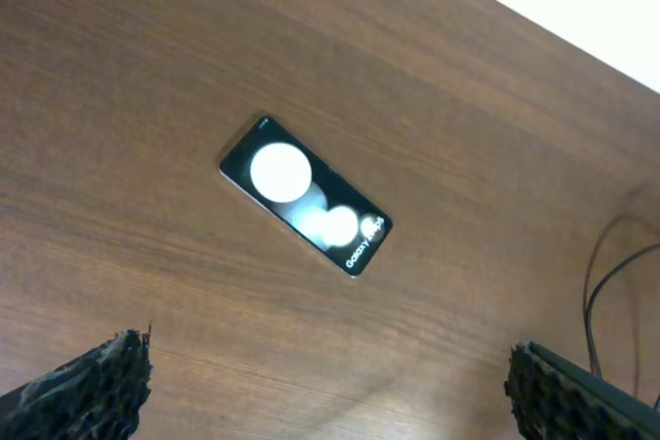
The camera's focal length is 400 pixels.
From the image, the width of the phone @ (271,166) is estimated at 6.9 cm.
